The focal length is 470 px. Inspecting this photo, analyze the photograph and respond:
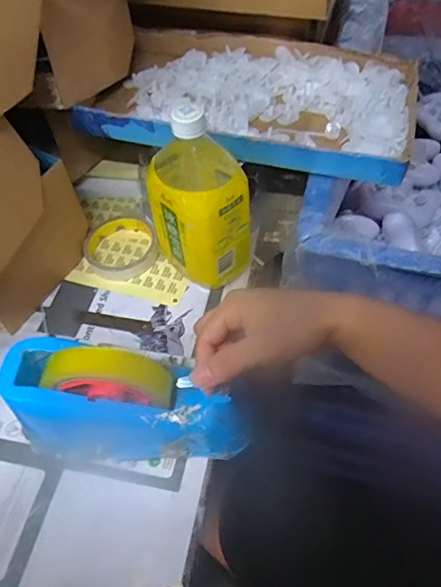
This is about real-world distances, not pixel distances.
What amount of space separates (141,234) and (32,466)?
0.297 meters

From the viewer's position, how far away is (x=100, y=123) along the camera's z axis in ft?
1.702

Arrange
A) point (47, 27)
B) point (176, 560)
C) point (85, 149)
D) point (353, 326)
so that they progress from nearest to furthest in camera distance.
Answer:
point (353, 326)
point (176, 560)
point (47, 27)
point (85, 149)

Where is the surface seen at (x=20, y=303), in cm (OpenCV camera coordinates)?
(-21.8, 1.0, 51.4)

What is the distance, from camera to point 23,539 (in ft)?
1.316

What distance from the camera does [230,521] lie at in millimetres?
591

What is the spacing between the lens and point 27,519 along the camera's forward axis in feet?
1.341

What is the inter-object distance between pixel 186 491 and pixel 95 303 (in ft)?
0.778

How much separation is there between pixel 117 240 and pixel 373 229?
1.166 ft

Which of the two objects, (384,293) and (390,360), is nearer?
(390,360)

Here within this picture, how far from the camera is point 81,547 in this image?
0.395 meters

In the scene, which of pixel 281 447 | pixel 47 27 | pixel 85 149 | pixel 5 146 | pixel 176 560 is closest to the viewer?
pixel 176 560

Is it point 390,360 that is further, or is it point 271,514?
point 271,514

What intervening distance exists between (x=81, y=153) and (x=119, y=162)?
0.196 feet

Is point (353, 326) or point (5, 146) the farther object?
point (5, 146)

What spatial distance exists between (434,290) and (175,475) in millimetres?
298

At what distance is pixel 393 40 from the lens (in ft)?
3.351

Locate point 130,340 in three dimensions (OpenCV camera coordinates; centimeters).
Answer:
(-9.8, 5.1, 51.6)

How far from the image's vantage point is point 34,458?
1.434 ft

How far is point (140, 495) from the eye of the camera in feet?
1.360

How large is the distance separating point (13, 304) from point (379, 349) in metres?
0.373

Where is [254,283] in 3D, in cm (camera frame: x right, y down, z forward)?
(4.1, -1.2, 56.3)

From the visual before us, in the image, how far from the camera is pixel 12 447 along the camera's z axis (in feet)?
1.463
